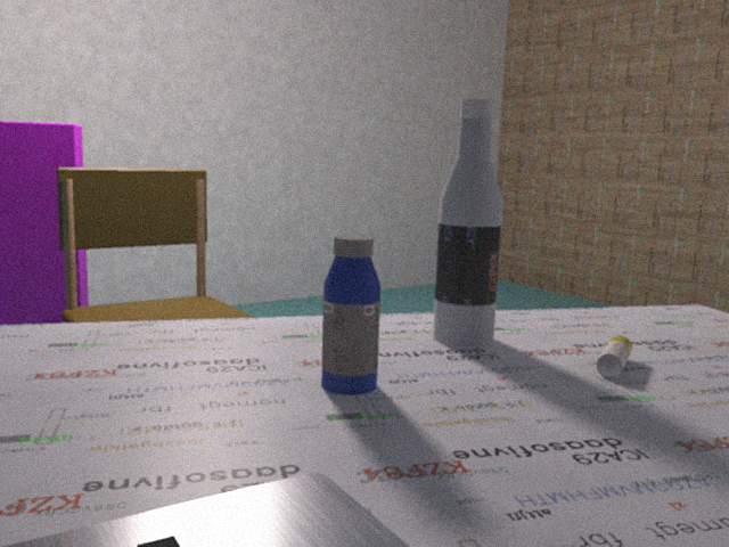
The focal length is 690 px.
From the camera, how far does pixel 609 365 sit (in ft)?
1.895

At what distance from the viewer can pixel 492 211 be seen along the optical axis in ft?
2.112

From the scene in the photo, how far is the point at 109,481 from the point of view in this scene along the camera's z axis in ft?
1.231

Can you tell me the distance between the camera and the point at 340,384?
0.520 m

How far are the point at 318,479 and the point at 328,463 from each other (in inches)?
1.82

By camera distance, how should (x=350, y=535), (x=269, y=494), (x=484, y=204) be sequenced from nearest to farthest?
(x=350, y=535)
(x=269, y=494)
(x=484, y=204)

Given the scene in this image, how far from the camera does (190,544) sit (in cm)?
29.7

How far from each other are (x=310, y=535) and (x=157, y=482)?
0.365 feet

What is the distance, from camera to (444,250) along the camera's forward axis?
25.90 inches

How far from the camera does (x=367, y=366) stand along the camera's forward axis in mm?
521

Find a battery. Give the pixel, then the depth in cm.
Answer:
(614,357), 57.6 cm

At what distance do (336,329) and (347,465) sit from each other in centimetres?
13.1

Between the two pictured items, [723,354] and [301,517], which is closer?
[301,517]

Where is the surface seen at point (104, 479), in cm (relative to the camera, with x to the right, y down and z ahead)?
(-14.2, 11.2, 37.8)

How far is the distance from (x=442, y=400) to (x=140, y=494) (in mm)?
233

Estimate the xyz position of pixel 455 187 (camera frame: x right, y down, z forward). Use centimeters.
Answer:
(8.4, -8.0, 64.7)

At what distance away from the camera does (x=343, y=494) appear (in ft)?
1.133

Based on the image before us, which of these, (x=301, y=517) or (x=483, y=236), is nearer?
(x=301, y=517)

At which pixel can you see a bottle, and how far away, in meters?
(468, 236), 0.643 meters
